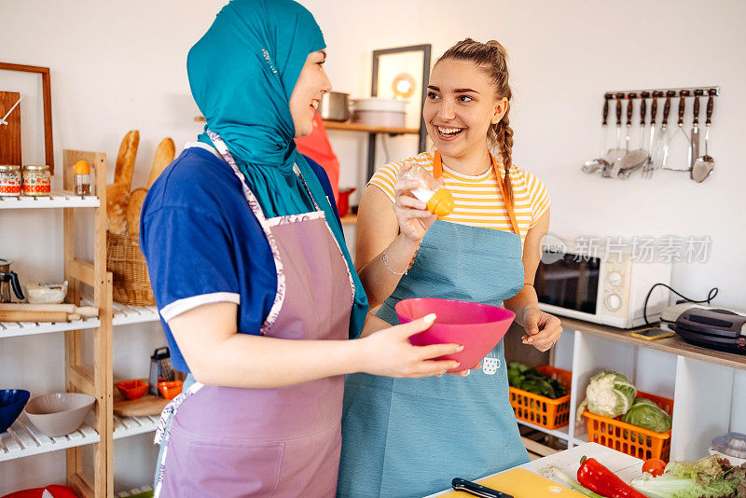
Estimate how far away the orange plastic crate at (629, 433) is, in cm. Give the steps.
Edge pixels: (582, 412), (672, 412)
Actual size ≈ 33.4 cm
Apparent size = 672 − 582 = 90 px
Focal length ≈ 700 px
Distance from the camera = focal length × actual size / apparent size = 700 × 33.4 / 90 = 259.8 cm
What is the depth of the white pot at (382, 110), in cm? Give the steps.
Edge pixels: (352, 111), (406, 113)
Actual size ≈ 25.5 cm
Apparent size = √((406 − 352)² + (113 − 111)²) = 54 px
Distance from the camera = focal length × actual size / apparent size = 700 × 25.5 / 54 = 330.6 cm
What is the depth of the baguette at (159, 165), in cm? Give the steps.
Edge pixels: (162, 139), (150, 187)
Actual size ≈ 18.7 cm
Apparent size = √((162 − 150)² + (187 − 139)²) = 49 px
Distance from the camera = focal length × actual size / apparent size = 700 × 18.7 / 49 = 267.1 cm
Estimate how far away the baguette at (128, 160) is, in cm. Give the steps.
Edge pixels: (132, 129), (122, 186)
Actual size ≈ 21.4 cm
Apparent size = √((132 − 122)² + (186 − 129)²) = 58 px
Distance from the camera = focal length × actual size / apparent size = 700 × 21.4 / 58 = 258.3 cm
